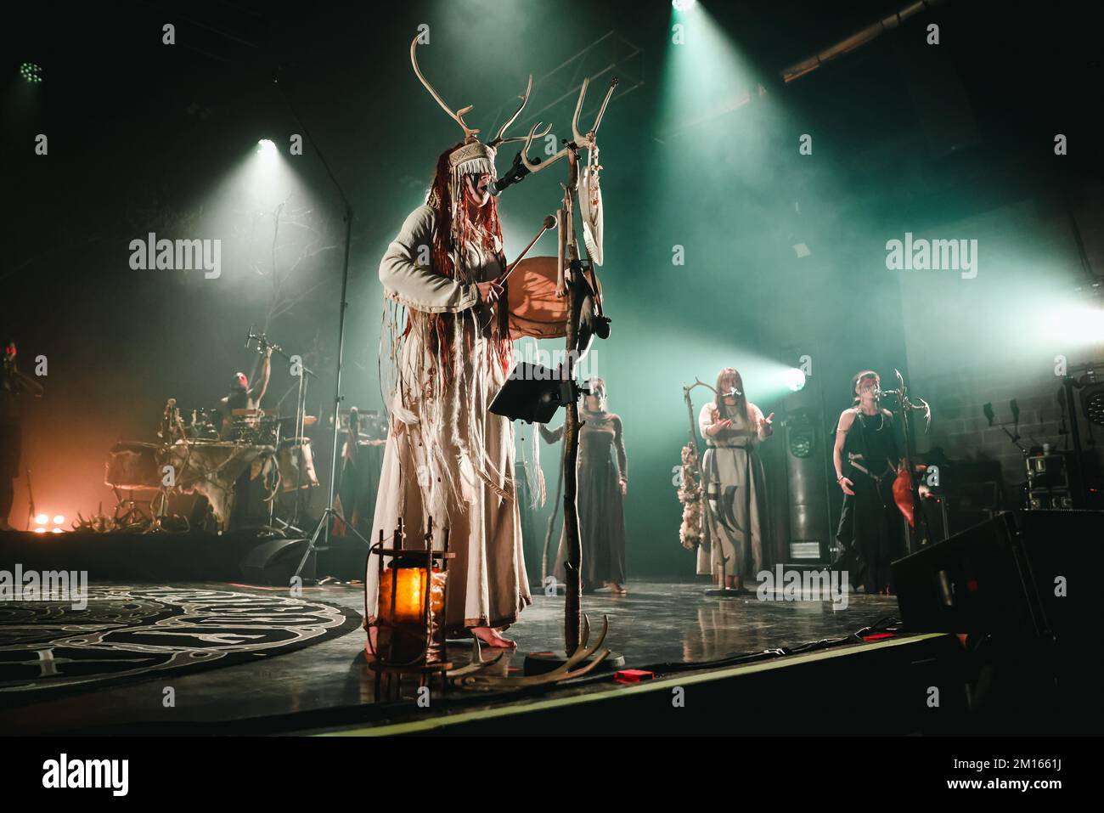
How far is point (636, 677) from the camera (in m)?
1.795
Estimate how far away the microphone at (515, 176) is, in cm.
229.1
